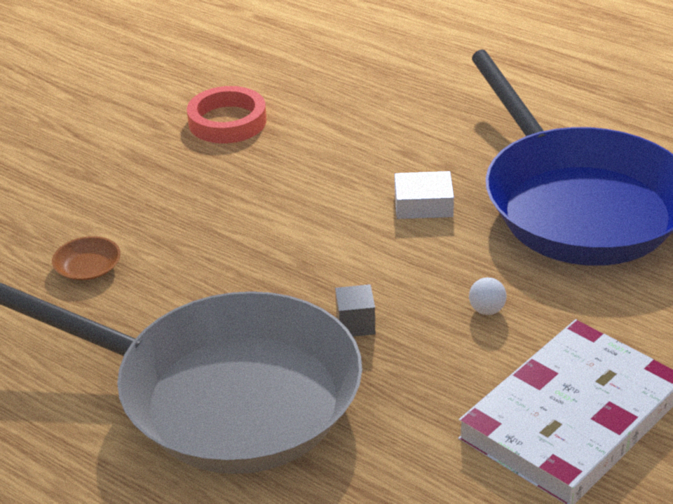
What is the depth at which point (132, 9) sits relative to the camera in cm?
201.1

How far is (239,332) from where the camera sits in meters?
1.41

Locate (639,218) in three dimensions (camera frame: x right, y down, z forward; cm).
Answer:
(35.2, -4.0, 155.3)

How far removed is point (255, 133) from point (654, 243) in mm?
539

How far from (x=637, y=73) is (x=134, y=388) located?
2.851 feet

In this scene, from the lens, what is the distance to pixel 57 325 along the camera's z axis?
1.37m

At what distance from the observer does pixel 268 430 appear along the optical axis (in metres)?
1.30

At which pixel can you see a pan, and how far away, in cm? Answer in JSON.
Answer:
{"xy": [579, 186], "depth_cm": 160.6}

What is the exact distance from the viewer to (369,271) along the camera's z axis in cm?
149.8

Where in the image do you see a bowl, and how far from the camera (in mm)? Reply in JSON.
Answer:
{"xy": [86, 257], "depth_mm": 1529}

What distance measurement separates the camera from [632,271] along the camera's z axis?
1.48m

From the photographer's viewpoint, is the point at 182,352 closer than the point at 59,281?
Yes

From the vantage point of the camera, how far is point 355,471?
4.142ft

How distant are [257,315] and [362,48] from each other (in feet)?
2.02

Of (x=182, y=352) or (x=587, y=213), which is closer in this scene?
(x=182, y=352)

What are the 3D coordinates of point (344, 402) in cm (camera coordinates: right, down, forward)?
(0.8, 14.6, 129.3)

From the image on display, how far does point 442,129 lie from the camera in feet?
5.65

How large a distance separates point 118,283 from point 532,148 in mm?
524

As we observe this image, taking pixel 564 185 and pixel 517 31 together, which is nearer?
pixel 564 185
